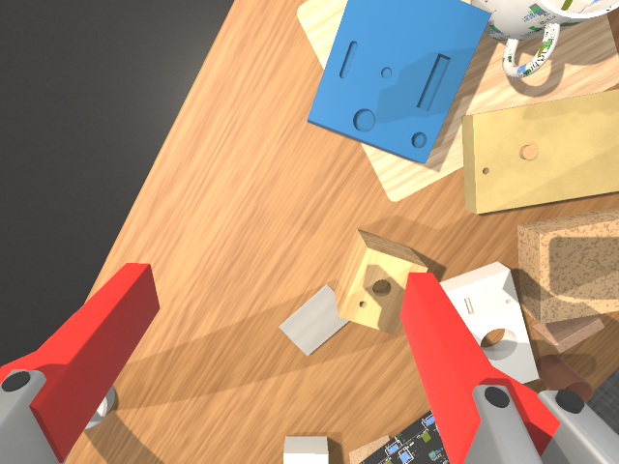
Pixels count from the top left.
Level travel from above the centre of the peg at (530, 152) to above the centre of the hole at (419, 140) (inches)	4.5
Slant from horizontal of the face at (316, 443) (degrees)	73
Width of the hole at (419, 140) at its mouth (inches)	0.6
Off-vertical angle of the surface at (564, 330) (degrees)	0
